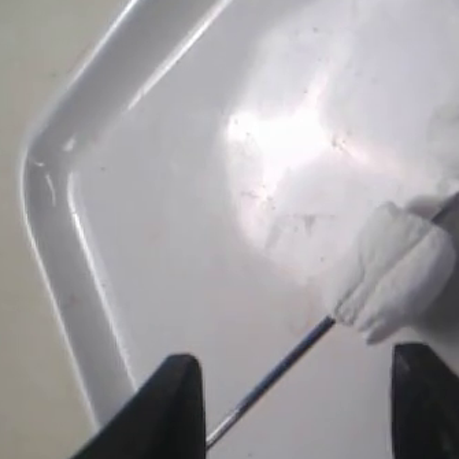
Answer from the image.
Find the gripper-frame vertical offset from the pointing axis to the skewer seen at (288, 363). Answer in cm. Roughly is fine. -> 2 cm down
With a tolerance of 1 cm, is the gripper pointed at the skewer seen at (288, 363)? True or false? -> false
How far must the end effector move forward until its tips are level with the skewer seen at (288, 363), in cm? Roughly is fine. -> approx. 5 cm
